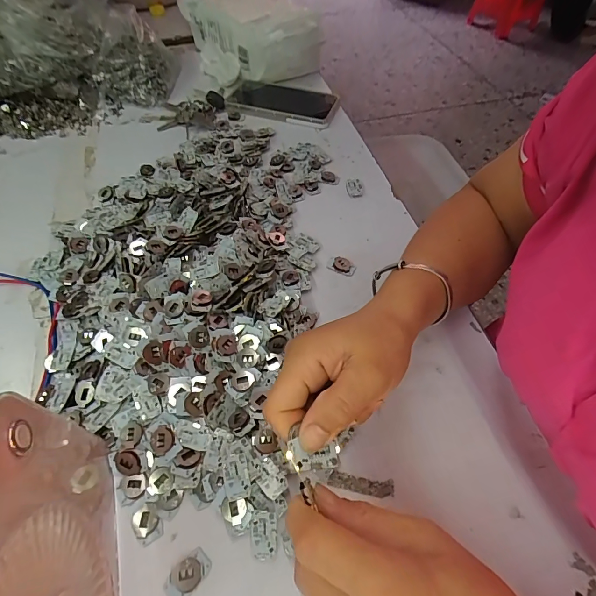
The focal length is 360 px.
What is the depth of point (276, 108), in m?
0.554
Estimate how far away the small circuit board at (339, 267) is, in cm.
38.7
